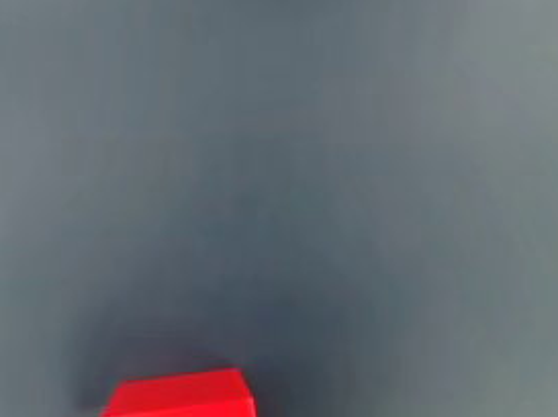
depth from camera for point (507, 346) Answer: I'd say 17.0 centimetres.
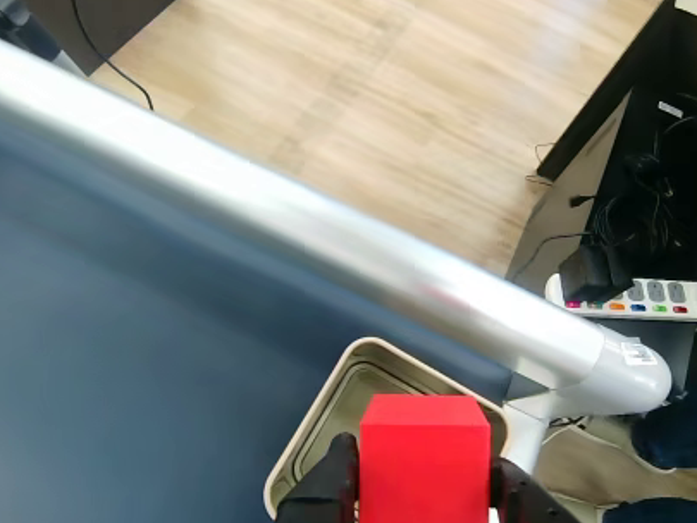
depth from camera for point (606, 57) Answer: I'd say 114.7 centimetres.
